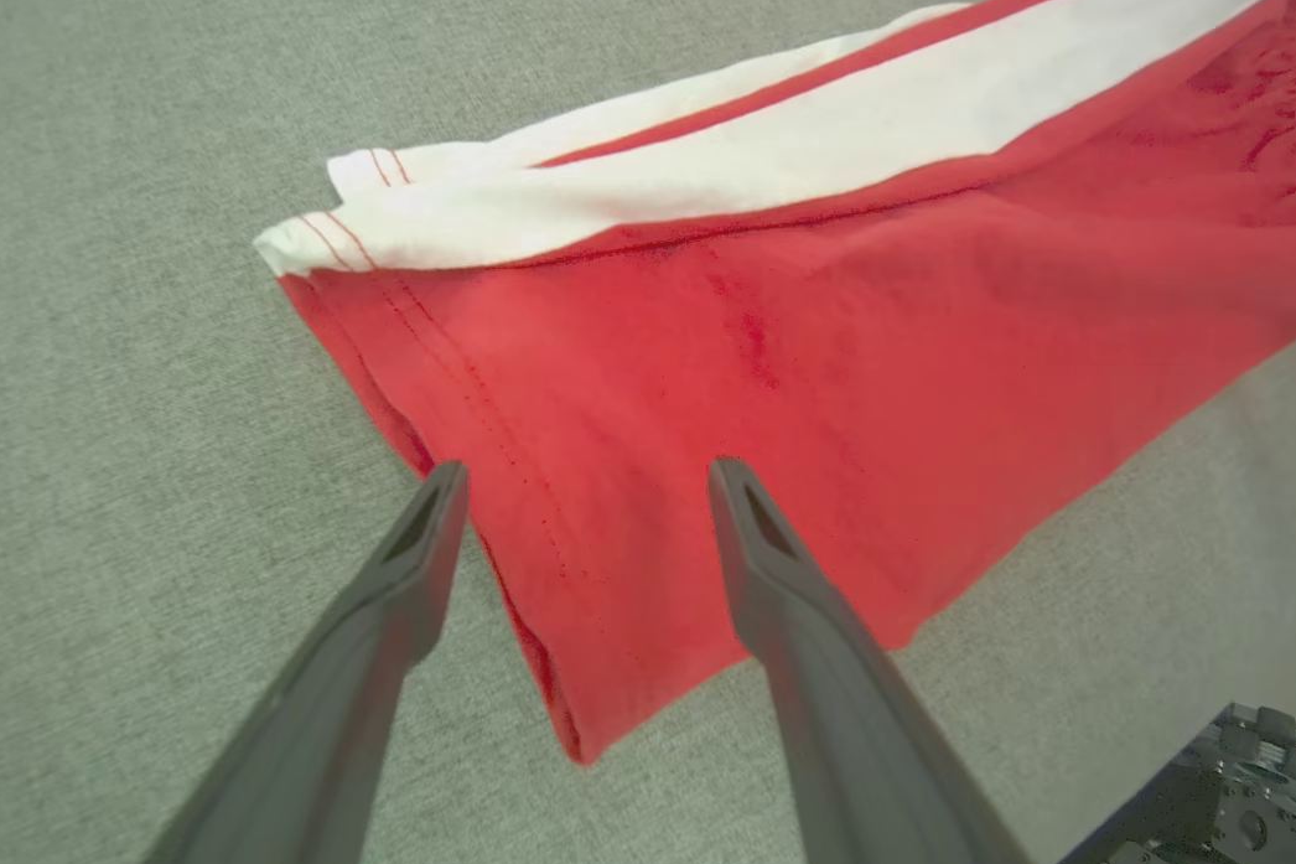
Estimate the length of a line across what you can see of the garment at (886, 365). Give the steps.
True size: about 15.9 cm
Edge pixels: (774, 63), (968, 584)
Apparent size = sqrt((968 - 774)^2 + (584 - 63)^2) = 556 px
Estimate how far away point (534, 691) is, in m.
0.143
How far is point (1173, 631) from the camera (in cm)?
18.5
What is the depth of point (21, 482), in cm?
13.3
